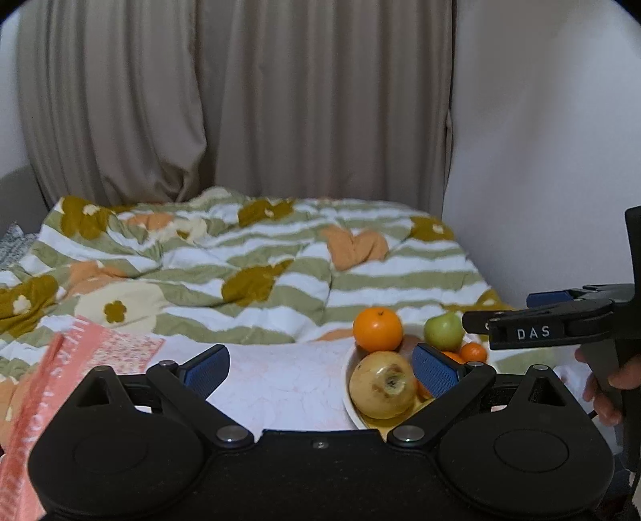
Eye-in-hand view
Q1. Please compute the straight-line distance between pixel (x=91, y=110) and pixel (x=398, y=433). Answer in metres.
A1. 1.559

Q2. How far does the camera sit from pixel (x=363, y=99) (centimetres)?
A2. 114.5

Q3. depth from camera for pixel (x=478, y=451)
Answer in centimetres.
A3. 5.0

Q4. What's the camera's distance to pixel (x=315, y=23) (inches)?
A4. 35.7

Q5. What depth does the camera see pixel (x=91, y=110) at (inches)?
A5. 34.9

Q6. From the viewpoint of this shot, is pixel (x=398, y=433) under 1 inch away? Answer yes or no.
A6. No.

